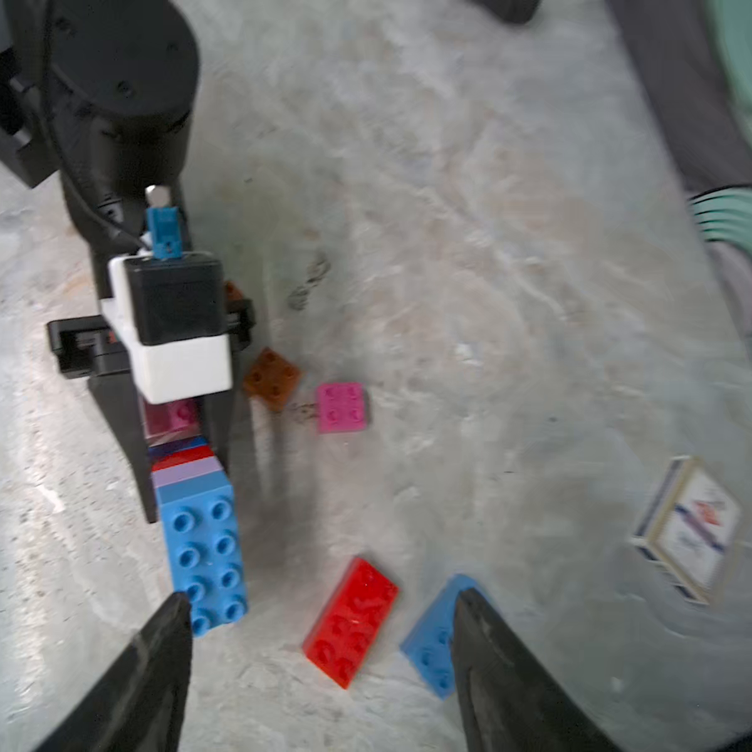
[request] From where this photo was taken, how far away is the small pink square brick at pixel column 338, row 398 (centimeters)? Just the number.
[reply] 29.2
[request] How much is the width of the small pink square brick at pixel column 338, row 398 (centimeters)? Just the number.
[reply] 3.2
